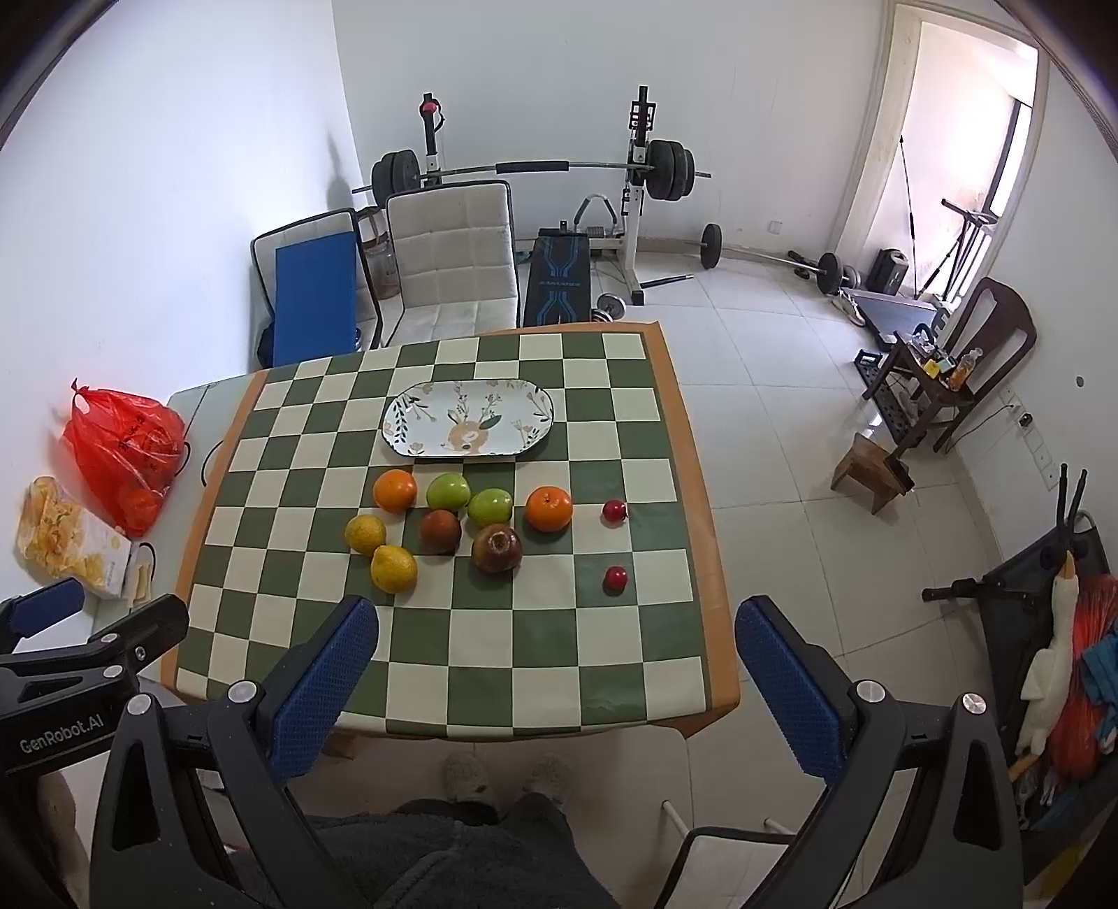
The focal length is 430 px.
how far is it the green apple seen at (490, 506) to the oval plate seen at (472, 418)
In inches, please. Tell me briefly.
Roughly 7.5in.
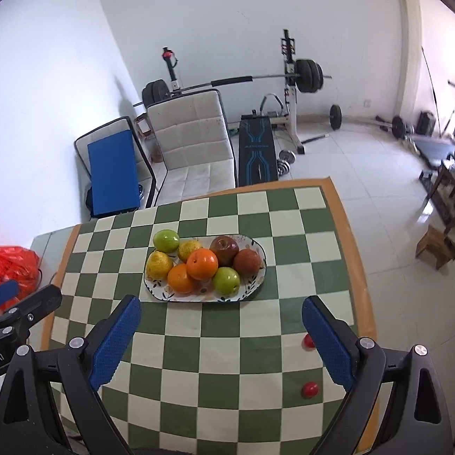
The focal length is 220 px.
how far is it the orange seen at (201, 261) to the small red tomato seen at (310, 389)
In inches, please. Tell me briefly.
Roughly 12.5in.
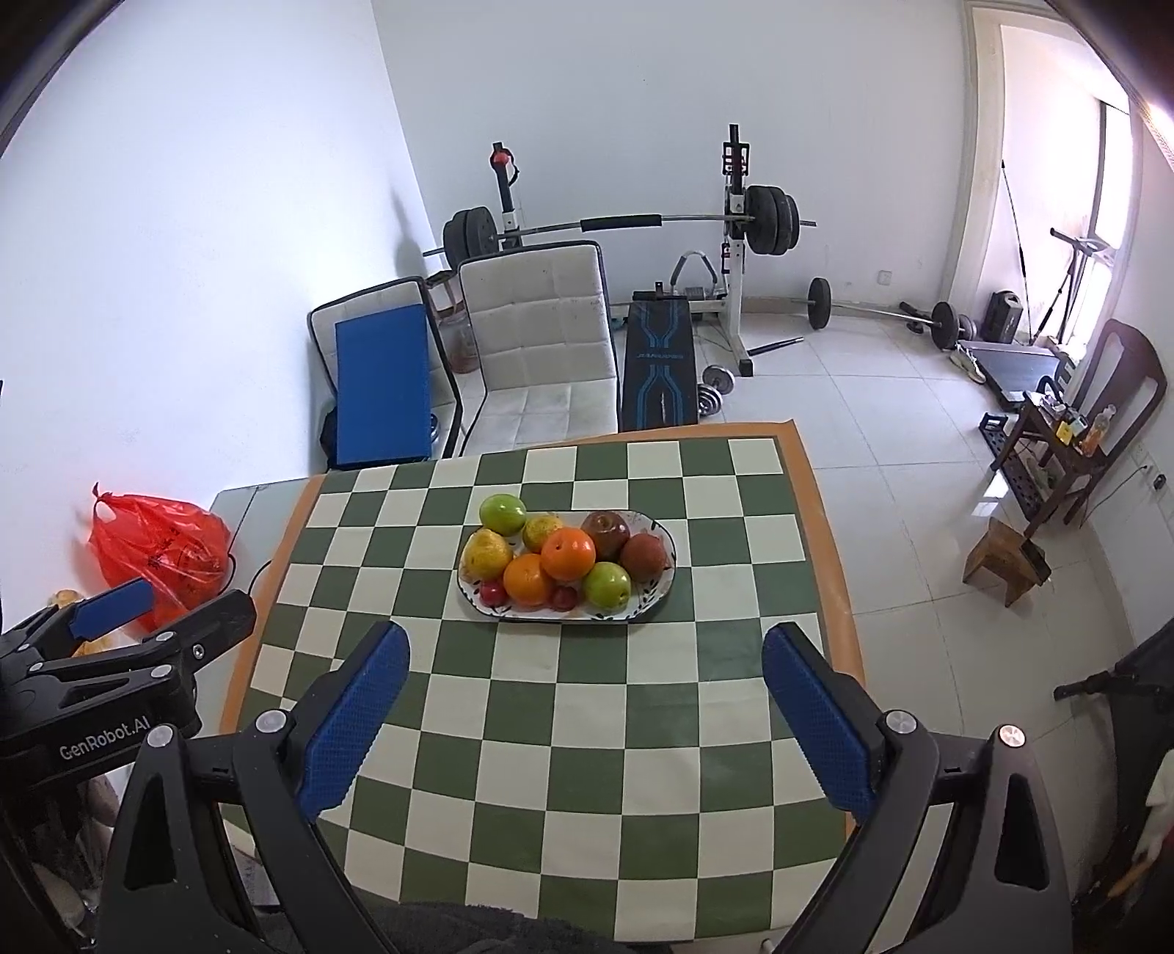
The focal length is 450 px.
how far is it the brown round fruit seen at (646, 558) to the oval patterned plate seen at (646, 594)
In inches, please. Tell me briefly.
Roughly 1.9in.
